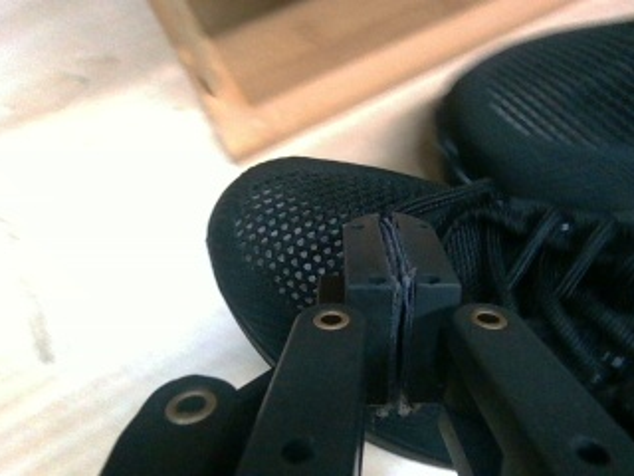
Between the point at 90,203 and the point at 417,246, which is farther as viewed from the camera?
the point at 90,203

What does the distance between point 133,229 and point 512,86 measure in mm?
180

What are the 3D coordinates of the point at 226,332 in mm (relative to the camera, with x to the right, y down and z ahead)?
(-39, 42, 193)

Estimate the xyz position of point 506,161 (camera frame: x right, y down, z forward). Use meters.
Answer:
(0.073, -0.029, 0.160)

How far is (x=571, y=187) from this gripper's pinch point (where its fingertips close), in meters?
0.098

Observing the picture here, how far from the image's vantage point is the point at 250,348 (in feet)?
0.622

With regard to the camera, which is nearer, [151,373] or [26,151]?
[151,373]

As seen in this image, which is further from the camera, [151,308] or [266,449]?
[151,308]

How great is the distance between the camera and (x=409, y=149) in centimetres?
21.8

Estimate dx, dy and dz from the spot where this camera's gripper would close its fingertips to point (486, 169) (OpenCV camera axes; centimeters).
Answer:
(5.0, -3.5, 5.3)

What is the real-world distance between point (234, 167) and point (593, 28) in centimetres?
17.1

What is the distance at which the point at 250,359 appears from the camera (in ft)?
0.615

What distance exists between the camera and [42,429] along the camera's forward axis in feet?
0.603

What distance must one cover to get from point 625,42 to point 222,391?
0.189 meters

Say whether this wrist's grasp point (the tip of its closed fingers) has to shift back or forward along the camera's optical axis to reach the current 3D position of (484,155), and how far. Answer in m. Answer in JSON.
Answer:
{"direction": "forward", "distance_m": 0.050}

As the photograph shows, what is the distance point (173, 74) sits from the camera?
24.3cm

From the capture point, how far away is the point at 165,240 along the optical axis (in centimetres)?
21.0

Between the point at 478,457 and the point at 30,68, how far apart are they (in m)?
0.292

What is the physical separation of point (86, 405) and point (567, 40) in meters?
0.250

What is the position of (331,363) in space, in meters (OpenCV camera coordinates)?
(0.002, 0.019, 0.064)

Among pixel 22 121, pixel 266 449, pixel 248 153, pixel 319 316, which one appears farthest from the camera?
pixel 22 121

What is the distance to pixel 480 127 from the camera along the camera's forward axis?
16.1 centimetres

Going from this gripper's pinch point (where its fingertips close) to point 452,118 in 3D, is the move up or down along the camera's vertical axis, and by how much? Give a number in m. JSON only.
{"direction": "up", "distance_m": 0.055}

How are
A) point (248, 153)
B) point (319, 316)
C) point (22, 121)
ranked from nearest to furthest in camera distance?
point (319, 316)
point (248, 153)
point (22, 121)

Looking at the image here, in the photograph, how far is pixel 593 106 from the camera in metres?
0.154

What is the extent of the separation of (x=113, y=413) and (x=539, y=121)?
0.207 metres

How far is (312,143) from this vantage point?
22.3 centimetres
